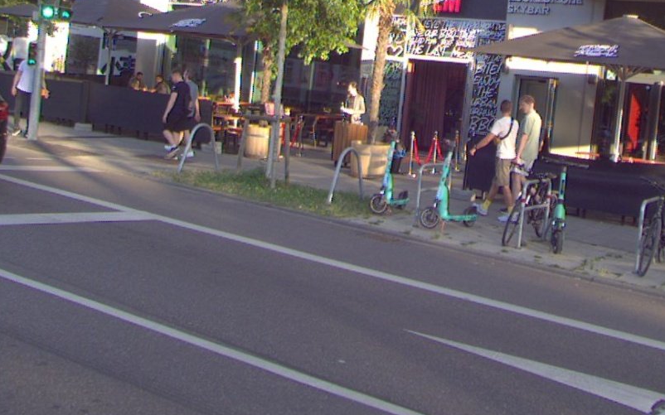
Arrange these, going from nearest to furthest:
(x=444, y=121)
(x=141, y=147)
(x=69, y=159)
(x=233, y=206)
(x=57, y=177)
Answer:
(x=233, y=206) < (x=57, y=177) < (x=69, y=159) < (x=141, y=147) < (x=444, y=121)

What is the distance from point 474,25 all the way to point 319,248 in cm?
1273

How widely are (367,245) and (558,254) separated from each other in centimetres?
250

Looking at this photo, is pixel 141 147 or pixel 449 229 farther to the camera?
pixel 141 147

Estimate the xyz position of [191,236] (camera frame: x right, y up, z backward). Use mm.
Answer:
(-1511, -281, -9212)

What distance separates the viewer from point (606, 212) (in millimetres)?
12915

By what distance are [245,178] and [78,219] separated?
4599 millimetres

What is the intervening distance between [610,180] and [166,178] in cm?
736

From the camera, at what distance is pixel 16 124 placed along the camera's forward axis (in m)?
10.5

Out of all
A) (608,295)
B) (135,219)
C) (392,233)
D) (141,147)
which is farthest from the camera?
(141,147)

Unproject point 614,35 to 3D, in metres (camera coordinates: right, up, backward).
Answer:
(5.19, 3.03, -14.38)

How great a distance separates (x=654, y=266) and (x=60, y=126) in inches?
630

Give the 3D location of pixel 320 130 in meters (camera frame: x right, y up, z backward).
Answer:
(-0.29, 2.10, -23.14)

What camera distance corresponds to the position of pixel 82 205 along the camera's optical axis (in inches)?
411

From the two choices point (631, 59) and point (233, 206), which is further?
point (631, 59)

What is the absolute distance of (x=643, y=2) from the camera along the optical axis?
1798cm

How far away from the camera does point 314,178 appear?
1572 cm

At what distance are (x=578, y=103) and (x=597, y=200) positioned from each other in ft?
21.3

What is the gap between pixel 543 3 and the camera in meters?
19.2

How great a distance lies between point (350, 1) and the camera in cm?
1402

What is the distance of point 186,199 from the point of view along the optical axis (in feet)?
40.2

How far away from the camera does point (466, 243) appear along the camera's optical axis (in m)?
10.8

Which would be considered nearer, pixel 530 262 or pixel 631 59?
pixel 530 262
